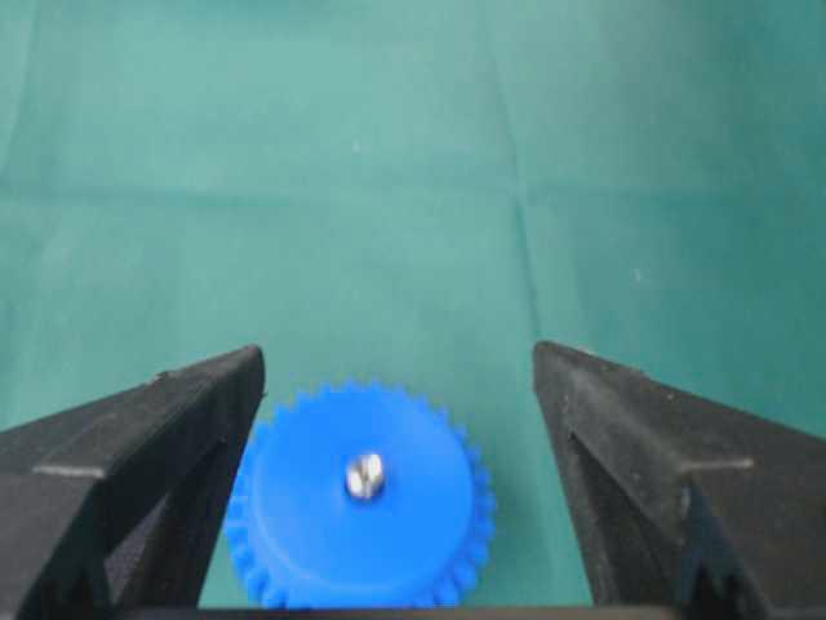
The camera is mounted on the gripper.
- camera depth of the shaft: 26.1 cm.
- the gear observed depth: 25.5 cm.
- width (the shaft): 1.2 cm.
